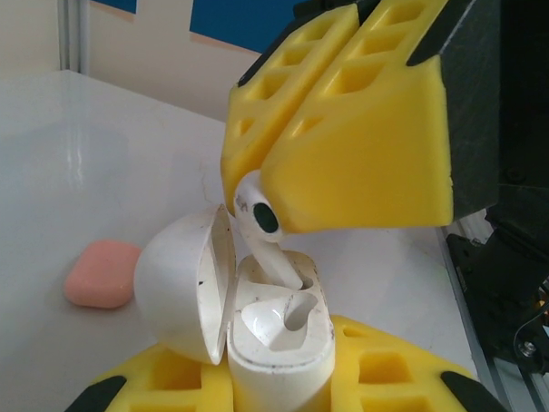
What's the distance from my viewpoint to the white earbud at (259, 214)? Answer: The depth is 7.0 centimeters.
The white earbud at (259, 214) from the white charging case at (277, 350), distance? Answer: roughly 2.5 centimeters
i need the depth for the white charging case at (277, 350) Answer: Somewhere near 6.4 centimeters.
